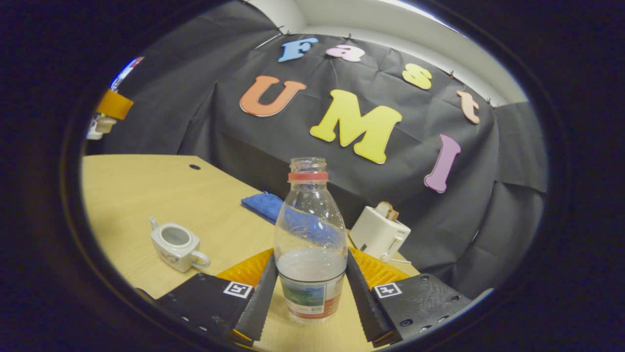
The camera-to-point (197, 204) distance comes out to 350 mm.
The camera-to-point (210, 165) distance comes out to 721 mm.
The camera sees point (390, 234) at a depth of 413 mm.
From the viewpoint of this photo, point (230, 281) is 64 mm away.
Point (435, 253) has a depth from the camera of 531 mm.
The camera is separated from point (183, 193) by 353 mm.
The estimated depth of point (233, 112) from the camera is 731 mm.
